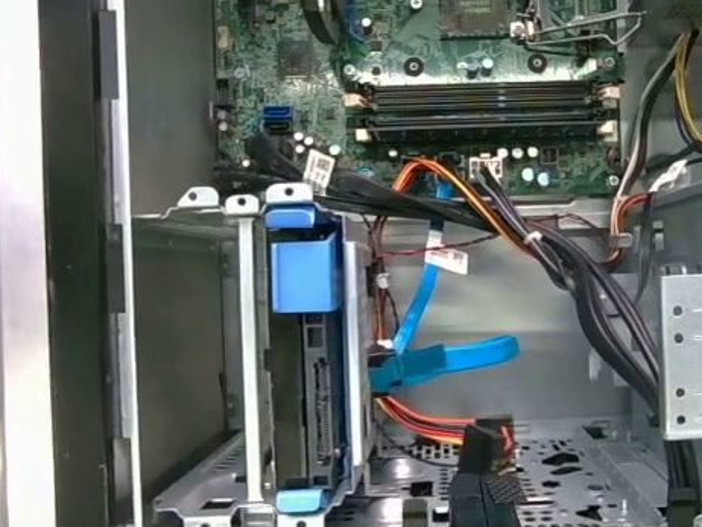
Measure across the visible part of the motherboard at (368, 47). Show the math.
Actual size ~ 24.1 cm
Endpoints: (218, 47), (619, 47)
Size in the image = 619 - 218 = 401 px
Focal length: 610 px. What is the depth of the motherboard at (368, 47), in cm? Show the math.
Depth = focal length * actual size / size in the image = 610 * 24.1 / 401 = 36.7 cm
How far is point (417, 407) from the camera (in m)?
0.382
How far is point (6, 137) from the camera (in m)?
0.384
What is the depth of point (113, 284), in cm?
21.2
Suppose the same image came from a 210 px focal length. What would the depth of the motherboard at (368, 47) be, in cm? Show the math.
Depth = focal length * actual size / size in the image = 210 * 24.1 / 401 = 12.6 cm
